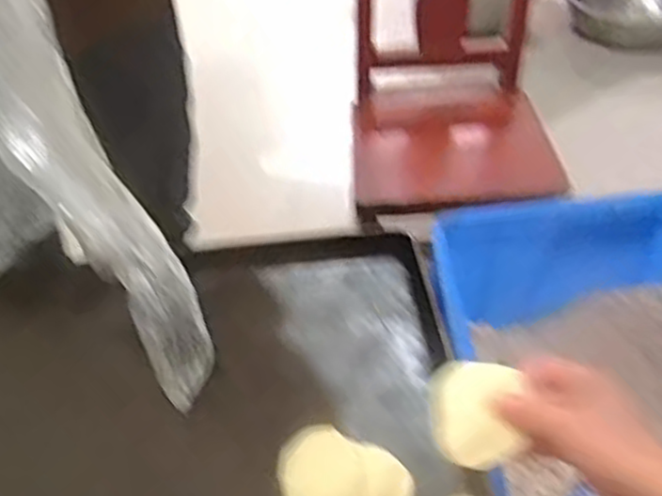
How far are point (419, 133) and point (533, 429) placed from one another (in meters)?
0.825

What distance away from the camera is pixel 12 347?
762 mm

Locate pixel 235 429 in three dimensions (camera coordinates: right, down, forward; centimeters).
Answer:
(-9.9, 18.9, 73.6)

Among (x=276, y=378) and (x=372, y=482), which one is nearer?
(x=372, y=482)

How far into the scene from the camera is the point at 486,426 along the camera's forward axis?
47.5 cm

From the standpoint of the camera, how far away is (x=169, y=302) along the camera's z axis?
607 mm

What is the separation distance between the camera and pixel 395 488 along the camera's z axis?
0.610 metres

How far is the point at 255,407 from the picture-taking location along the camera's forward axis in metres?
0.749

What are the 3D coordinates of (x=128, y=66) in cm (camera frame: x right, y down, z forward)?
(-21.7, -18.6, 83.4)

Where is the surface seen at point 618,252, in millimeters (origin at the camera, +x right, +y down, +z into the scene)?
(326, 11, 858)

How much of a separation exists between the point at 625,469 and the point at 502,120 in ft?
2.850

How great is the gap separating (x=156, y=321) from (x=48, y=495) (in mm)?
207

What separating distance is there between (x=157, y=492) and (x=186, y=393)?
0.130m

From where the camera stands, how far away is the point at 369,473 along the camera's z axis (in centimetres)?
60.9

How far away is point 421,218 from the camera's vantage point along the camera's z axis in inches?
44.66

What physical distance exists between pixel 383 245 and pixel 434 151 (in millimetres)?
413

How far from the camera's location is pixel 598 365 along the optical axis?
89.8 centimetres

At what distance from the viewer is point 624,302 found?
0.894 m

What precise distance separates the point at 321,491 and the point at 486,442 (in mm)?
185
